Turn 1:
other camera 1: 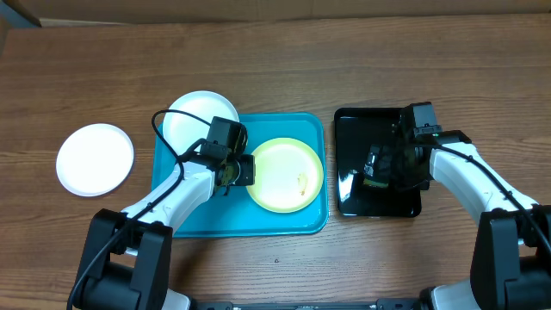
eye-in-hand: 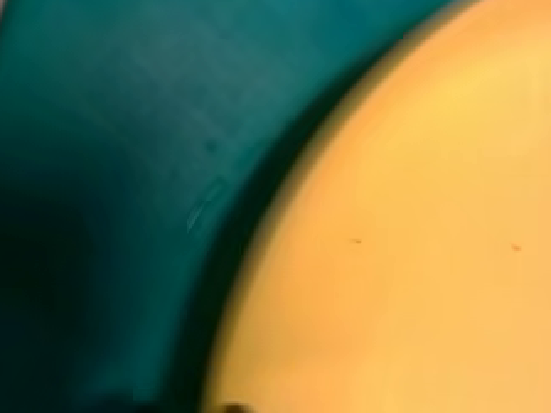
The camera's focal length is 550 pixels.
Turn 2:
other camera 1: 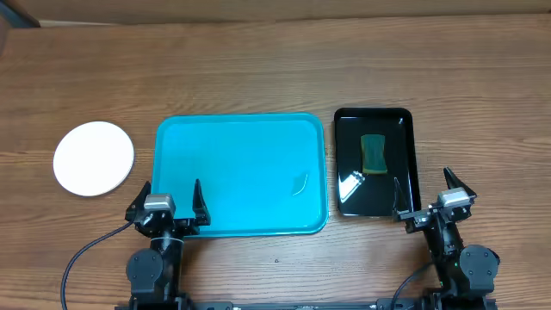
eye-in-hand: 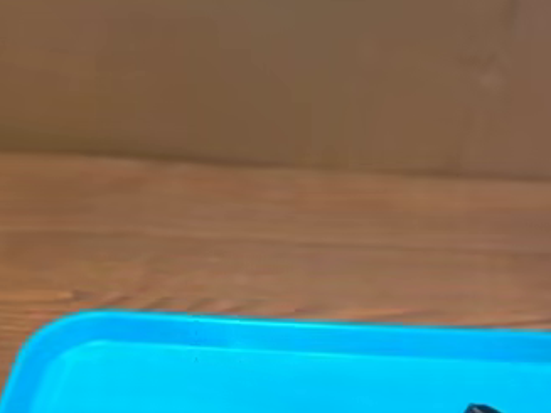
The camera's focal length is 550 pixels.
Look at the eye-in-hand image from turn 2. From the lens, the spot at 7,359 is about 31.2 cm away.
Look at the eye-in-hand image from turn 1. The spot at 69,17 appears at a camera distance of 9.1 cm.
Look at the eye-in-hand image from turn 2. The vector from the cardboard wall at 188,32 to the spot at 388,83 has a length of 21.5 cm.
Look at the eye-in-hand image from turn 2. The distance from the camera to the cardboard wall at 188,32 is 55.1 cm.
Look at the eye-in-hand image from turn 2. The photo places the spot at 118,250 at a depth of 43.8 cm.
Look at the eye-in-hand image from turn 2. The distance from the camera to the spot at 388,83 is 60.3 cm.
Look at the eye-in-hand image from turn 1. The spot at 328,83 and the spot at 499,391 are 7.4 cm apart.
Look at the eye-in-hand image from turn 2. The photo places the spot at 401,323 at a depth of 40.5 cm.
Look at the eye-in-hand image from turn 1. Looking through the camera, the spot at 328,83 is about 10.5 cm away.
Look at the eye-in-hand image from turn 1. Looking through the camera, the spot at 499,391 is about 12.1 cm away.
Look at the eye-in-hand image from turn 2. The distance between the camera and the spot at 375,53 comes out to 58.4 cm.
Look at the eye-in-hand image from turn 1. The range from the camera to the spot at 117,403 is 9.4 cm.
